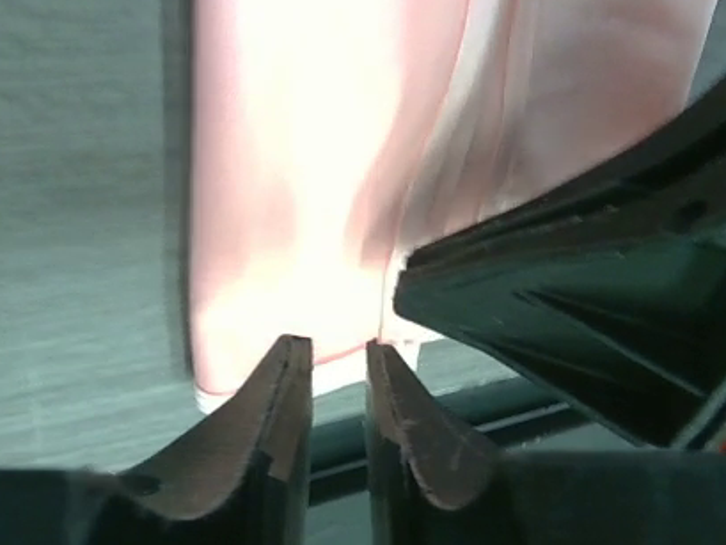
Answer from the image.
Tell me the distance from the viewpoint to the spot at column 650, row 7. 0.203 meters.
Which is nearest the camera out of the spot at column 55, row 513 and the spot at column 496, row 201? The spot at column 55, row 513.
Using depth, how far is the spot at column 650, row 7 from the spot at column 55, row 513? 0.216 meters.
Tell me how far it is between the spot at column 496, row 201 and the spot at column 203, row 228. 0.091 meters.
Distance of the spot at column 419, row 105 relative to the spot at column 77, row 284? 0.097 meters.
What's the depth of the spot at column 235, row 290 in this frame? 0.181 meters.
